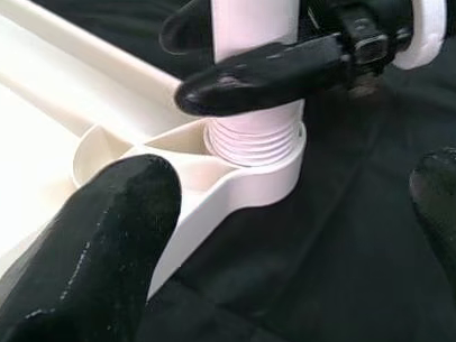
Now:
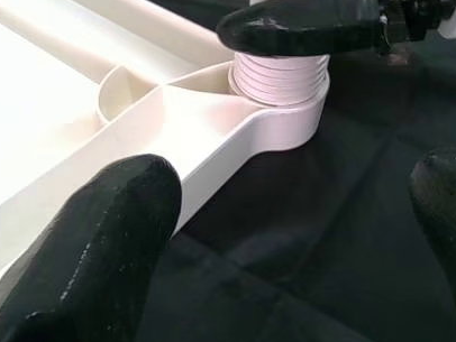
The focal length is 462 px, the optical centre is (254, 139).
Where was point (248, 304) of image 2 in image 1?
[227, 341]
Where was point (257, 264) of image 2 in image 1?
[236, 300]
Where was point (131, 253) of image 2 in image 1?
on the gripper
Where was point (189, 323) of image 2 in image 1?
out of view
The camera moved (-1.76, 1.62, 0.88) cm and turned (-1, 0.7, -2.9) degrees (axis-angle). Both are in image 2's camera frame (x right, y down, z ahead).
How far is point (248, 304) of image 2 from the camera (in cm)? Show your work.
Match in image 1: (227, 341)
Lens distortion: small
Without the rotation = (227, 341) rotated by (1, -0.7, 2.9) degrees = (212, 330)
Parallax in x = 212 - 248 = -36 px
Pixels from centre = 212 - 254 = -42 px
Depth = (focal length * move right - pixels from centre * move ahead) / parallax = (462 * (-1.76) - (-42) * 0.88) / (-36) = (-813.12 - (-36.96)) / (-36) = -776.16 / (-36) = 21.6 cm
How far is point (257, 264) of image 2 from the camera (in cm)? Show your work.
Match in image 1: (236, 300)
Lens distortion: small
Without the rotation = (236, 300) rotated by (1, -0.7, 2.9) degrees = (223, 290)
Parallax in x = 223 - 257 = -34 px
Pixels from centre = 223 - 254 = -31 px
Depth = (focal length * move right - pixels from centre * move ahead) / parallax = (462 * (-1.76) - (-31) * 0.88) / (-34) = (-813.12 - (-27.28)) / (-34) = -785.84 / (-34) = 23.1 cm
